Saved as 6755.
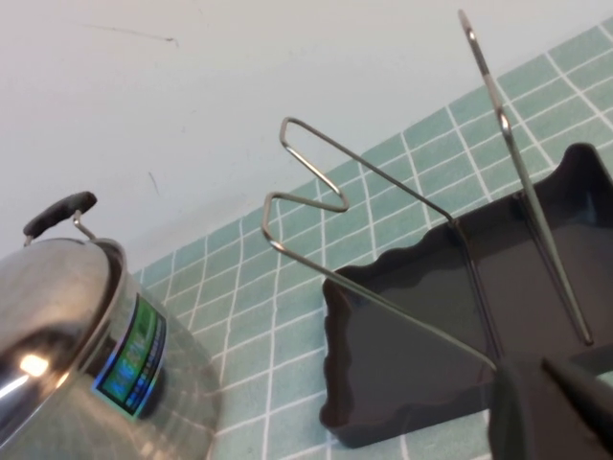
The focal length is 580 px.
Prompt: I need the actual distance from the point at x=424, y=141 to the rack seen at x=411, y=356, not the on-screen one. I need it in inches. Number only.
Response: 10.1

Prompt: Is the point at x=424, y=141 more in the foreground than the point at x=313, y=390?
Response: No

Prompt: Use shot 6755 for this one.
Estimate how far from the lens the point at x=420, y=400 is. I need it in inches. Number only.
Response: 14.2

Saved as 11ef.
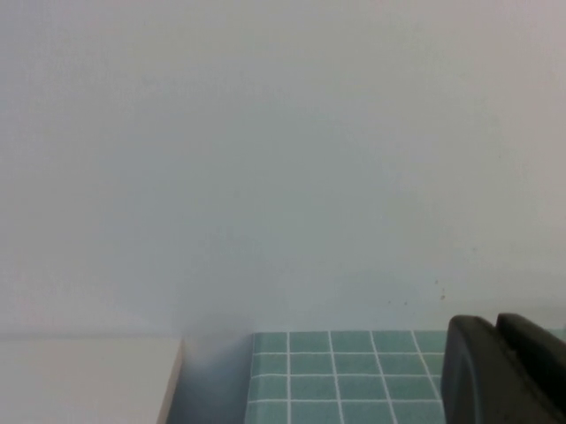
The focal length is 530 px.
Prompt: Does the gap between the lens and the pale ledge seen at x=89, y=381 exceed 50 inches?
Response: No

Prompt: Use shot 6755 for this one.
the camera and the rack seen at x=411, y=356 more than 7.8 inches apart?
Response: Yes

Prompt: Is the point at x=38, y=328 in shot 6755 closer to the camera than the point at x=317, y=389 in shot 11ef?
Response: Yes

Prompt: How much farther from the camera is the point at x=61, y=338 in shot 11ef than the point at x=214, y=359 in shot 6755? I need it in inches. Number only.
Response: 6.5

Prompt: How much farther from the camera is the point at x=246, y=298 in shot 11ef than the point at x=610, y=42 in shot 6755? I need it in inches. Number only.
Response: 4.4

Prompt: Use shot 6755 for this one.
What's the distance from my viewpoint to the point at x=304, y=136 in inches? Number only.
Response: 24.0

